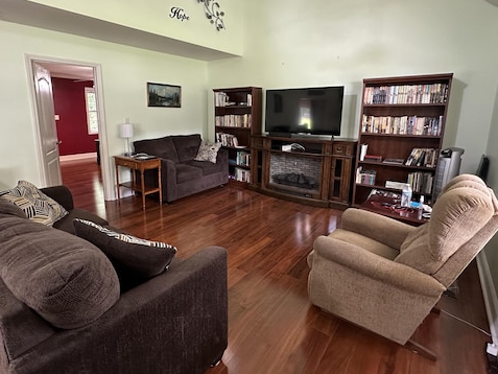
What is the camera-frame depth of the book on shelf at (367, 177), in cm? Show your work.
Opposite edges: (355, 176), (376, 176)
Actual size across the view ~ 27.8 cm
Apparent size = 376 - 355 = 21 px
Focal length ~ 270 px
Distance = focal length * actual size / apparent size = 270 * 27.8 / 21 = 357.4 cm
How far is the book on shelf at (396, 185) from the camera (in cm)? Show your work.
Opposite edges: (385, 181), (408, 185)
Actual size across the view ~ 28.4 cm
Apparent size = sqrt((408 - 385)**2 + (185 - 181)**2) = 23 px
Distance = focal length * actual size / apparent size = 270 * 28.4 / 23 = 333.4 cm
